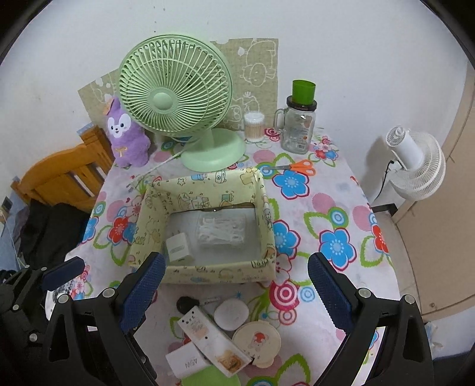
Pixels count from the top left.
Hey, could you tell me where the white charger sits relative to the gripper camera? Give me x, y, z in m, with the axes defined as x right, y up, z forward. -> -0.100, -0.073, 0.293
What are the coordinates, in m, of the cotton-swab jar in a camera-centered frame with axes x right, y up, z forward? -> 0.046, 0.202, 0.449
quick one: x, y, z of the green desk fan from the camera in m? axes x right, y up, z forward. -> -0.088, 0.172, 0.229
